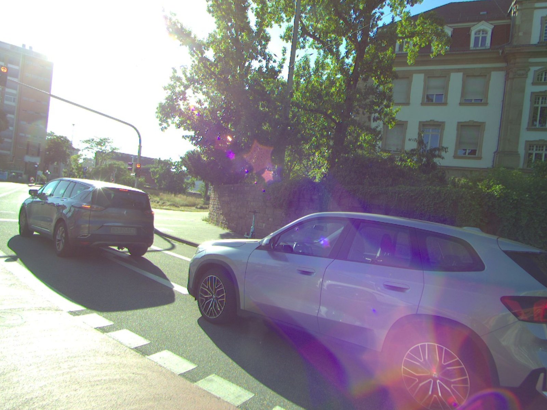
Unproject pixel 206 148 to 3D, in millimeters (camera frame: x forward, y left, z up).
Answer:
(19848, 3881, 3161)

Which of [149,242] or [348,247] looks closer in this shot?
[348,247]

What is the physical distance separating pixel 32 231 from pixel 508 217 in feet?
39.2

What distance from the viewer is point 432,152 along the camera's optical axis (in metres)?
12.2

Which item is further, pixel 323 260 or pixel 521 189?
pixel 521 189

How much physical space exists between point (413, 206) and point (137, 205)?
751cm

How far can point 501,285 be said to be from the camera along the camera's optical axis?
8.68 ft

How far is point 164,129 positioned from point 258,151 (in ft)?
14.1

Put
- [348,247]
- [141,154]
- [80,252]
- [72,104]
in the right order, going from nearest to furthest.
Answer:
[348,247], [80,252], [72,104], [141,154]

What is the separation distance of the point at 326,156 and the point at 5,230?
15.7 metres

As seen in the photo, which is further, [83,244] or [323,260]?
[83,244]

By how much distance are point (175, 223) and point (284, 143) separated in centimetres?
770

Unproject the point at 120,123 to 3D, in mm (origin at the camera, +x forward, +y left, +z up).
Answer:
(19403, 8661, 4460)

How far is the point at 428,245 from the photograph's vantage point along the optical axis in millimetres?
3171

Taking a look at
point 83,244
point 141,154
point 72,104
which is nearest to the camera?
point 83,244

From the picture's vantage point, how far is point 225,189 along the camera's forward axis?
19131mm

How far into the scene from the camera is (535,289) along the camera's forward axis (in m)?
2.56

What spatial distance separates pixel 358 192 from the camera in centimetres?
1116

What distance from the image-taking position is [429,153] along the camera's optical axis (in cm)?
1224

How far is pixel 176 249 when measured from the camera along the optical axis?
1064cm

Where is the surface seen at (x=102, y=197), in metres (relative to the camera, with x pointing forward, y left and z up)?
(7.06, 3.53, 0.15)

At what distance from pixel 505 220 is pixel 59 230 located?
10444 mm

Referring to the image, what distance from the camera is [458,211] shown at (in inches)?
360
